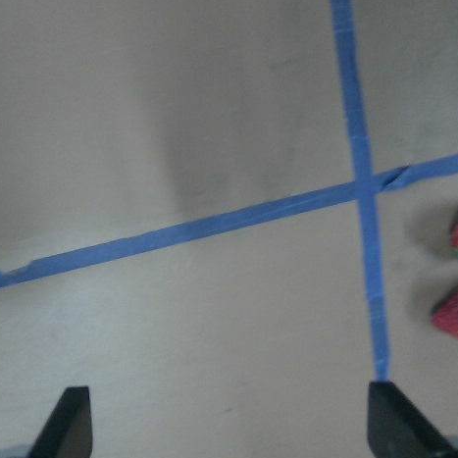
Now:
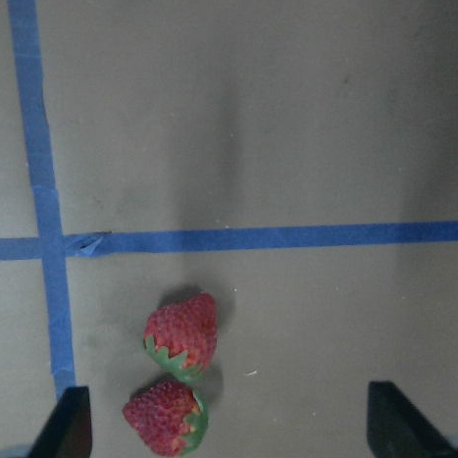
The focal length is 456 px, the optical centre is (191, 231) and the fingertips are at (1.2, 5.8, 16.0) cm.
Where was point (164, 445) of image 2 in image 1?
out of view
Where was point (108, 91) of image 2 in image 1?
[406, 45]
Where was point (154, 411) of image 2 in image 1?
out of view
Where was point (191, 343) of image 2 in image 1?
out of view
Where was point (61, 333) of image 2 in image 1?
[373, 263]
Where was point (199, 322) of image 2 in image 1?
out of view
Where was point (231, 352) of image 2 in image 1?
out of view
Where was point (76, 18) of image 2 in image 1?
out of view
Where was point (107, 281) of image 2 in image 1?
[410, 209]
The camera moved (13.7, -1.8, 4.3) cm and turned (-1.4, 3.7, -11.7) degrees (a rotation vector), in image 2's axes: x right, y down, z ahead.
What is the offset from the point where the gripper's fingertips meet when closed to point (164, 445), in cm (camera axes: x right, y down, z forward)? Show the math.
Same point in image 1: out of view, so can't triangulate
Depth: about 19.9 cm
Right of the camera = (x - centre x) * depth / focal length = (164 - 191) * 19.9 / 456 = -1.2 cm
Down from the camera = (y - centre y) * depth / focal length = (445 - 231) * 19.9 / 456 = 9.3 cm
From the fingertips = (right, down, depth) - fingertips = (-1.2, 9.3, 19.9) - (1.2, 5.8, 16.0) = (-2.4, 3.5, 3.9) cm
Between the fingers? no
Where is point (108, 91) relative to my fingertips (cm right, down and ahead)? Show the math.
Same point in image 1: (406, 45)
Lens distortion: small
Without the rotation = (406, 45) rotated by (1.4, -3.7, 11.7) degrees = (406, 82)
Disparity in x = 406 - 108 = 298 px
Pixels from centre = 406 - 191 = 215 px
Depth = (focal length * move right - pixels from centre * move ahead) / disparity = (456 * 13.7 - 215 * 4.3) / 298 = (6247.2 - 924.5) / 298 = 5322.7 / 298 = 17.9 cm
Right of the camera = (x - centre x) * depth / focal length = (108 - 191) * 17.9 / 456 = -3.3 cm
Down from the camera = (y - centre y) * depth / focal length = (91 - 231) * 17.9 / 456 = -5.5 cm
From the fingertips = (right, down, depth) - fingertips = (-3.3, -5.5, 17.9) - (1.2, 5.8, 16.0) = (-4.5, -11.3, 1.9) cm
Between the fingers? no
